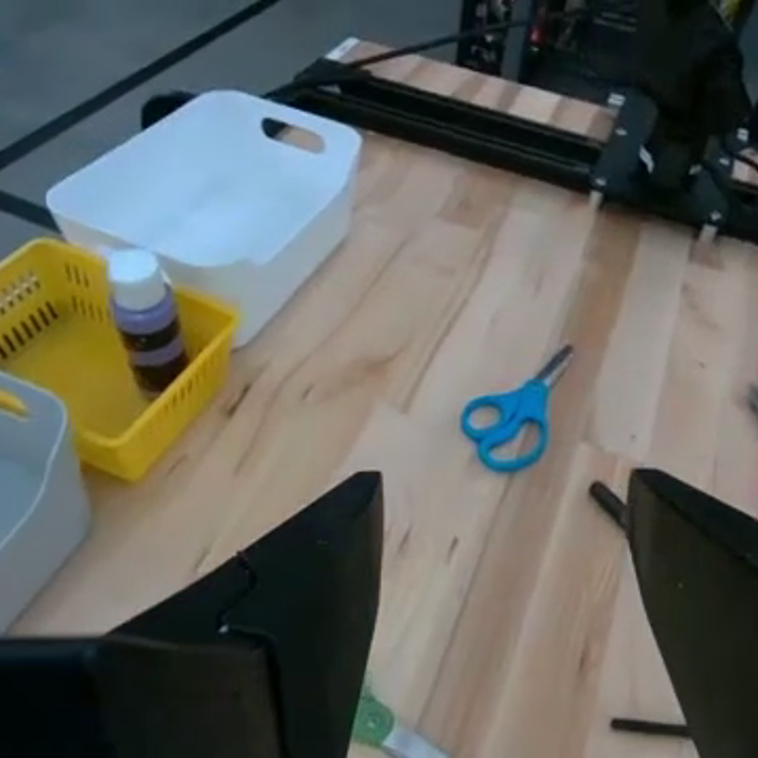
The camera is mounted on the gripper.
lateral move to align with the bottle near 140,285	17.6 centimeters left
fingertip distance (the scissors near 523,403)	34.5 centimeters
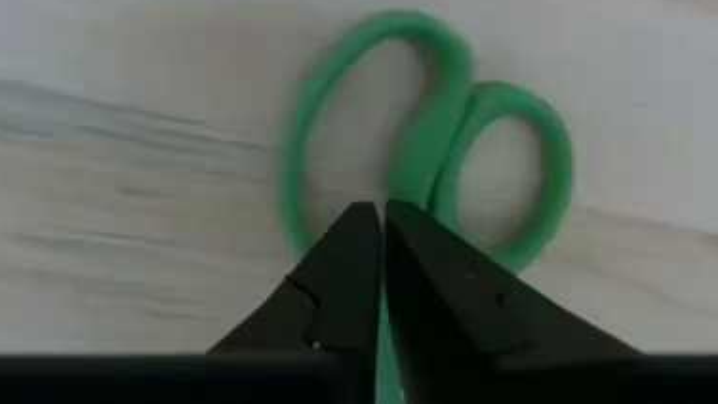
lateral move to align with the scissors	1.5 centimeters right
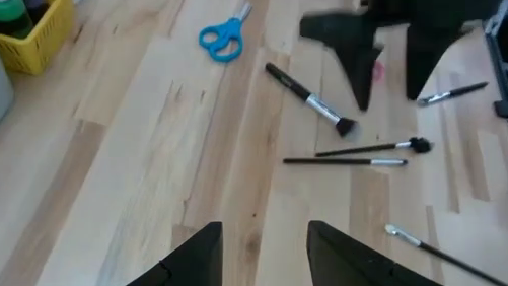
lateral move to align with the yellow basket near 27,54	21.6 centimeters left
